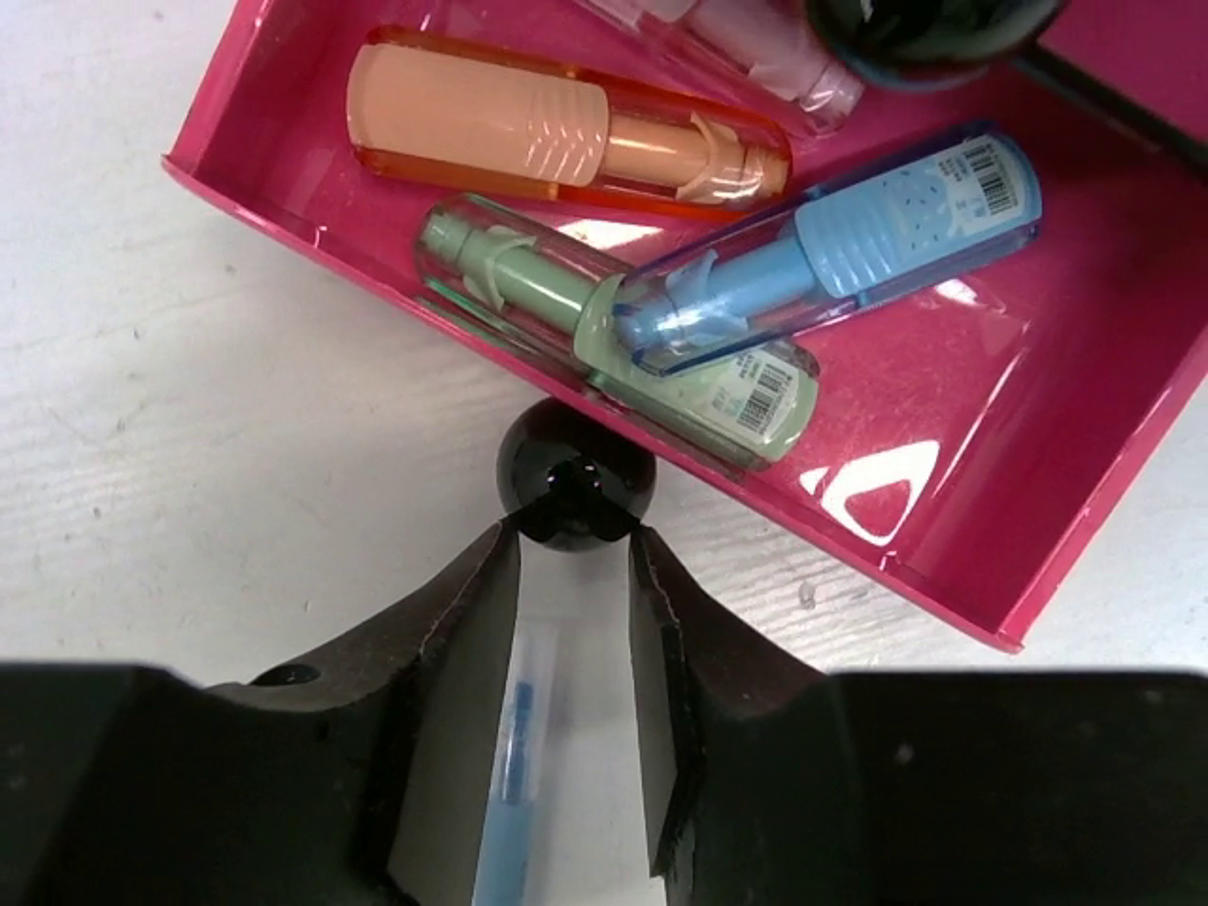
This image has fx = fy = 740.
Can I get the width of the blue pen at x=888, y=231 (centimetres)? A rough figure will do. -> 2 centimetres
